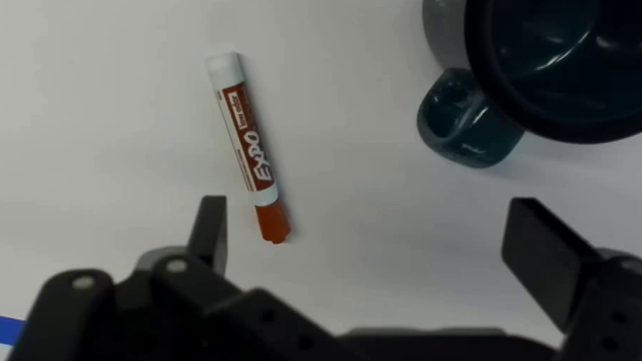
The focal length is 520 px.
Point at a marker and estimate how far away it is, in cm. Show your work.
Position in the image: (223, 65)
Opposite edges: (220, 55), (277, 243)
Apparent span = sqrt((277 - 220)^2 + (243 - 55)^2) = 196 px
Physical span: about 11.6 cm
Distance = focal length * physical span / apparent span = 520 * 11.6 / 196 = 30.8 cm
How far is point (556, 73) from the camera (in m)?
0.243
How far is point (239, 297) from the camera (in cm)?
9.7
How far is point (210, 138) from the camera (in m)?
0.308
